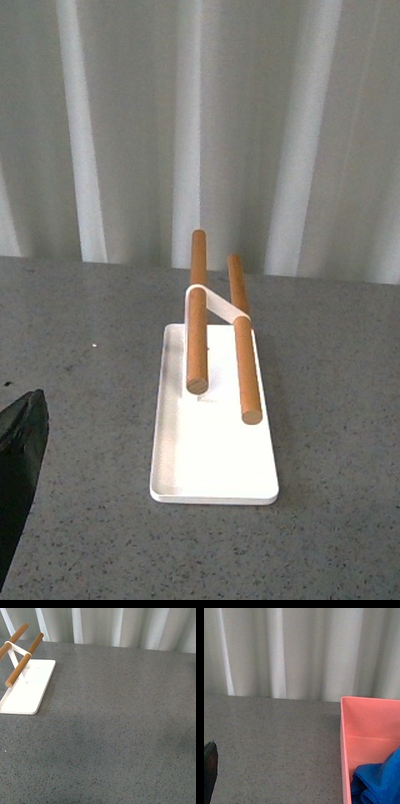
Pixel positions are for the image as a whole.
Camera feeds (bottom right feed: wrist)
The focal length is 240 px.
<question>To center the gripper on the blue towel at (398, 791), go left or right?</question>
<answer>The answer is right.</answer>
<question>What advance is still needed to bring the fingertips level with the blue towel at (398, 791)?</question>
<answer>I'd say 19.1 cm.</answer>
